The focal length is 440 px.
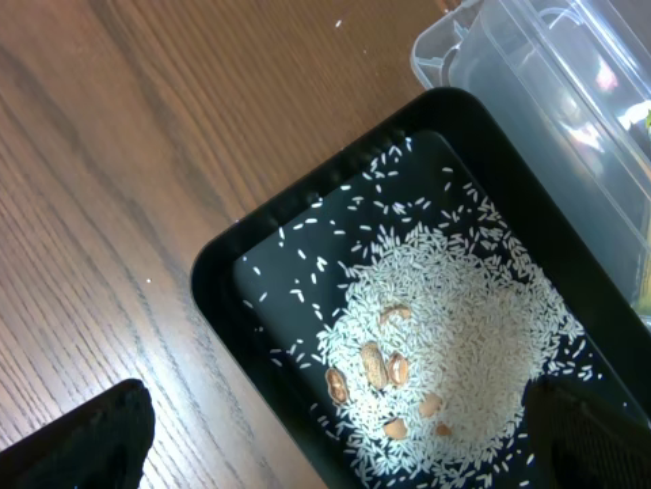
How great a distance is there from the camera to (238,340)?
24.1 cm

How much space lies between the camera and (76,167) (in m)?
0.26

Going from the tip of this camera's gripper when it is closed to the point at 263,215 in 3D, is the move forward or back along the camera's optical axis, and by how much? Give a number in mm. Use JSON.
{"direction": "forward", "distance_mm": 144}

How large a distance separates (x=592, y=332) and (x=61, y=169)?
1.099 feet

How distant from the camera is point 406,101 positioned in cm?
27.9

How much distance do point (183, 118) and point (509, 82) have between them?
0.610ft

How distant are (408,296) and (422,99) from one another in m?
0.11

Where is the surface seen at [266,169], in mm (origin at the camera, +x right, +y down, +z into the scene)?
(-35, -45, 267)

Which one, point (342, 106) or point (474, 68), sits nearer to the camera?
point (474, 68)

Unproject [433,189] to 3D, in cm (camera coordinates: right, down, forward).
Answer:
(6.7, -3.4, 27.3)

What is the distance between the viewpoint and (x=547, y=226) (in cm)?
25.1

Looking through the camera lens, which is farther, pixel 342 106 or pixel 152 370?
pixel 342 106

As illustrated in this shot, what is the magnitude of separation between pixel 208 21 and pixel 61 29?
8.6 cm

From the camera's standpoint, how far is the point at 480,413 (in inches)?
10.17

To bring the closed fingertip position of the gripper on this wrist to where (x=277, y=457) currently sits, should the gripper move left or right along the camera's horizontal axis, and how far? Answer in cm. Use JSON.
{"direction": "left", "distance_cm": 2.9}

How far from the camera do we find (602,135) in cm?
19.6

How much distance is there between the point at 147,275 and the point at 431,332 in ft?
0.56

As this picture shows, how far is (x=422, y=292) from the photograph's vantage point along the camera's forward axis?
0.27m

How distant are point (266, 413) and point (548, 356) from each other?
17.5 centimetres

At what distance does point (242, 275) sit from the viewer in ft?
0.85

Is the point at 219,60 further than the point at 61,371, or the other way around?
the point at 219,60

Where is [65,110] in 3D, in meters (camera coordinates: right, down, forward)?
(-0.153, -0.079, 0.261)

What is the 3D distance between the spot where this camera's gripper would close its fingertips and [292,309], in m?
0.17

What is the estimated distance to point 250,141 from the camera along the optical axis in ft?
0.88

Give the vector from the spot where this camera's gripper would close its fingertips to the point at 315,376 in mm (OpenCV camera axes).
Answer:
(-7, 43, 161)
